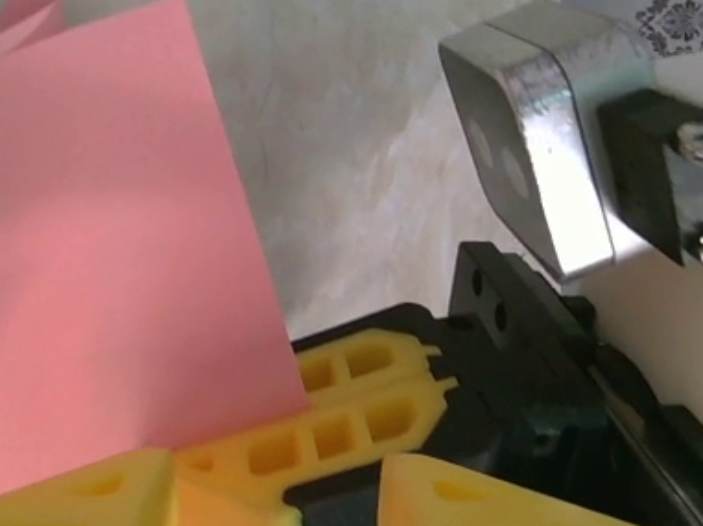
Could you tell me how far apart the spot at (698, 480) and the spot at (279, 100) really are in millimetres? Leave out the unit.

147

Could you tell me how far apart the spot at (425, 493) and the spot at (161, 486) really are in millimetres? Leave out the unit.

30

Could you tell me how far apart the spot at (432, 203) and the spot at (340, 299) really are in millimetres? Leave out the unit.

91

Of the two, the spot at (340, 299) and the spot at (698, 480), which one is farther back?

spot at (340, 299)

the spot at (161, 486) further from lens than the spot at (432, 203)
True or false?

False.

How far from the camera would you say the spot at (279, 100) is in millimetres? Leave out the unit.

213

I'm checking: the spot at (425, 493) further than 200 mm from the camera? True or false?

False.

